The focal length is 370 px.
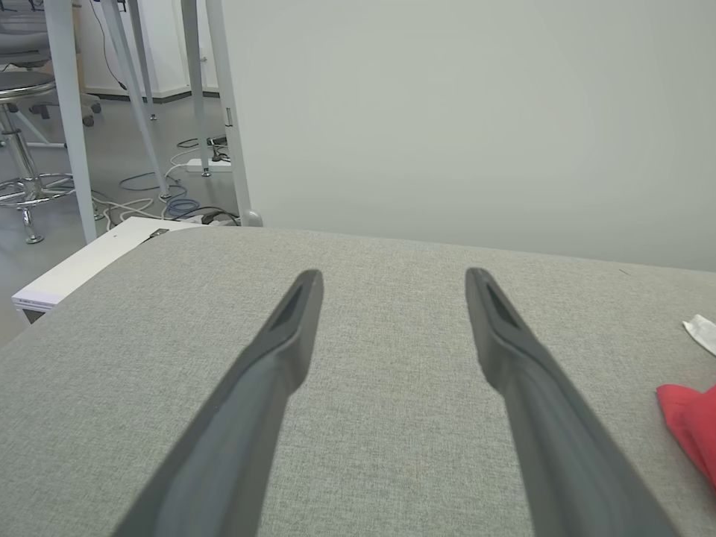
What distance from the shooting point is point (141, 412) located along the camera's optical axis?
26.8cm

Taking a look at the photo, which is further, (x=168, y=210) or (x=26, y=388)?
(x=168, y=210)

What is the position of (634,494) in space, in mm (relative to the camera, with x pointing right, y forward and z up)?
(40, 50, -33)

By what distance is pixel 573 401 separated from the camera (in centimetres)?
6.4

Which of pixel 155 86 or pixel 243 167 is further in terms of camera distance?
pixel 155 86

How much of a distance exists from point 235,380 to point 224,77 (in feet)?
2.301

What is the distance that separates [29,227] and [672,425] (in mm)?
1532

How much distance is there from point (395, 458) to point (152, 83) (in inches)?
123.70

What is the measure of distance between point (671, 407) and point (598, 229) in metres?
0.477

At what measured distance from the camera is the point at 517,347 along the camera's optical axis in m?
0.075

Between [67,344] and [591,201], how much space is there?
752mm

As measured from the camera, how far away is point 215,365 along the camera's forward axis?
30.0cm

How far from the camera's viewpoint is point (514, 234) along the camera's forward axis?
68.6 centimetres

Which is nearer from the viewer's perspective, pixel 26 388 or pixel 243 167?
pixel 26 388

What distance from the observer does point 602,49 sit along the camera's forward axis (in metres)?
0.488

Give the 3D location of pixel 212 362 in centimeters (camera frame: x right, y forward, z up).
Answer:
(-11.7, 30.3, -7.6)

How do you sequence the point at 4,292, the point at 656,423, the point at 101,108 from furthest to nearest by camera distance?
the point at 101,108 > the point at 4,292 > the point at 656,423

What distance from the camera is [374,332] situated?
12.92 inches

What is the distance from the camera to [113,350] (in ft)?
1.040

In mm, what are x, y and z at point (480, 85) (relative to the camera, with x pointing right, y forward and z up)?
(194, 554, 291)

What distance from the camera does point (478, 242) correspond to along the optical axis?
714 mm

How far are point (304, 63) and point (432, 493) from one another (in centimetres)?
62.5

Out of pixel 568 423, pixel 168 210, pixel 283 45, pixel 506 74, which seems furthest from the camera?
pixel 168 210
